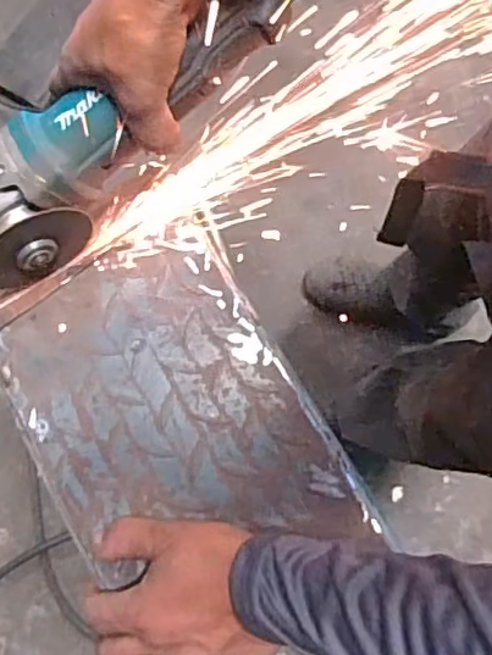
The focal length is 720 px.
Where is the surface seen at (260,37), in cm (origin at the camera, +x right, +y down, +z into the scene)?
(1.0, -19.6, 46.6)

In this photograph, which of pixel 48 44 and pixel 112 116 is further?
pixel 48 44

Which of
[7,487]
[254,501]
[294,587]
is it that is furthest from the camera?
[7,487]

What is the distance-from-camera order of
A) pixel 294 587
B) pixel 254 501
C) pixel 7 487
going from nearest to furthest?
pixel 294 587
pixel 254 501
pixel 7 487

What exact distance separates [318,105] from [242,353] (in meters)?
0.209

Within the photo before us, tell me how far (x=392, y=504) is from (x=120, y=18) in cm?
110.4

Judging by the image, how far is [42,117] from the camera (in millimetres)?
478

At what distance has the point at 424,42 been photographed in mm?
571

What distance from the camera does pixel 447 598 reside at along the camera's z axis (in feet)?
1.236

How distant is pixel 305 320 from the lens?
1374mm

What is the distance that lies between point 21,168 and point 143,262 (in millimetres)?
122

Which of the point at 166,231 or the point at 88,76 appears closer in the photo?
the point at 88,76

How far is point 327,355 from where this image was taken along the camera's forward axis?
1.358 metres

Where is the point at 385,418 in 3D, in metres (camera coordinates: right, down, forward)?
(0.209, 0.135, 1.140)

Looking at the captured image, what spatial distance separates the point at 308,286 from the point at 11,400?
2.893 feet

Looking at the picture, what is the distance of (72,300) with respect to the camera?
0.545 metres

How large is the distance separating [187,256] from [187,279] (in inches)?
0.73

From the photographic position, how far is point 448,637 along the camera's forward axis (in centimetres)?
36.7

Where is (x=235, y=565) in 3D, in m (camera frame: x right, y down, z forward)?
(-0.008, 0.149, 0.476)

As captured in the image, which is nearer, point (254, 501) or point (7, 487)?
point (254, 501)

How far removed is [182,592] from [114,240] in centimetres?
25.2

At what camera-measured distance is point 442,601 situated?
378 millimetres

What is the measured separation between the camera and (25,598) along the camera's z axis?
1.238 metres
